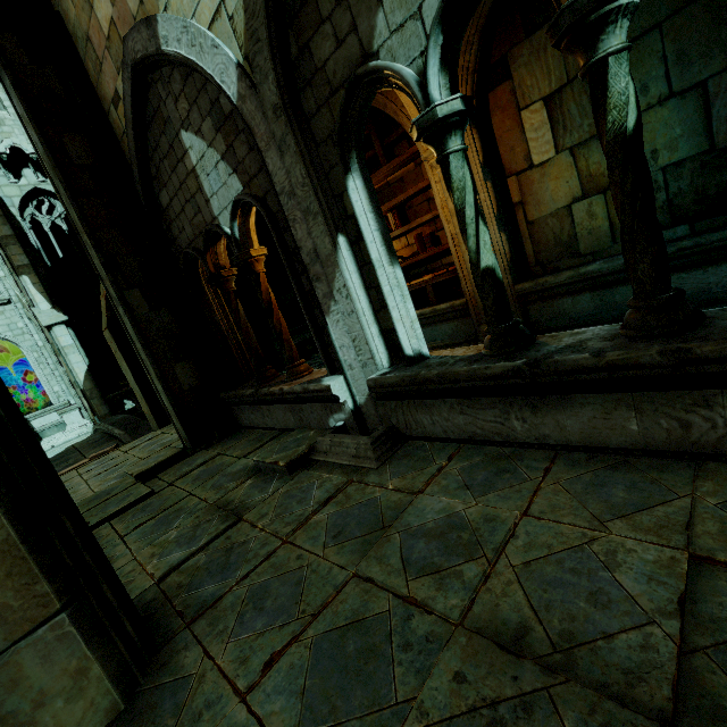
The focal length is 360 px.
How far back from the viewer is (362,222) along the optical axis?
3.28 meters

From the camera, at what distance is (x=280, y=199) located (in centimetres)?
385

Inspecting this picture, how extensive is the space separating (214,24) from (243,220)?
186 cm

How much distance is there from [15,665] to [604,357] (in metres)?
3.44

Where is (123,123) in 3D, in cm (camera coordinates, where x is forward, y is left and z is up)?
(563, 372, 372)

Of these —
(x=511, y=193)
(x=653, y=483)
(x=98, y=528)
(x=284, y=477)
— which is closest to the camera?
(x=653, y=483)

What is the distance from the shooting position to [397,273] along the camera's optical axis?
11.1 feet

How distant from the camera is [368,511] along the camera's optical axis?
2.89 metres

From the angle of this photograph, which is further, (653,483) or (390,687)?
(653,483)

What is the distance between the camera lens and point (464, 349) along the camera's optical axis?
3449 mm

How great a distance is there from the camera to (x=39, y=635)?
5.82ft

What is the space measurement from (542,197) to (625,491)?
4.88 meters

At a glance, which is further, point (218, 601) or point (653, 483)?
point (218, 601)

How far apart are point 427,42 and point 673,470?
3090 millimetres

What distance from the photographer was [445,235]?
691 cm

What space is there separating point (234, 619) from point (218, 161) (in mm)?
4774

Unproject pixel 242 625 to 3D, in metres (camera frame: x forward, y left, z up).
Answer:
(2.24, 0.75, -1.62)

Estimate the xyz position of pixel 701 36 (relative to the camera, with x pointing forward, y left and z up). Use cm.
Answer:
(399, -371, 358)

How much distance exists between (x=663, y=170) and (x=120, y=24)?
7.16 meters

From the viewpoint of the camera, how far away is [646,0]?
4141 mm

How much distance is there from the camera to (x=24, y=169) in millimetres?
19891

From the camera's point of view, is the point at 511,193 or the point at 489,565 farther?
the point at 511,193

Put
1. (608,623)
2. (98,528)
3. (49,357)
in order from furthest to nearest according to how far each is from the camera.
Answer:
(49,357) → (98,528) → (608,623)
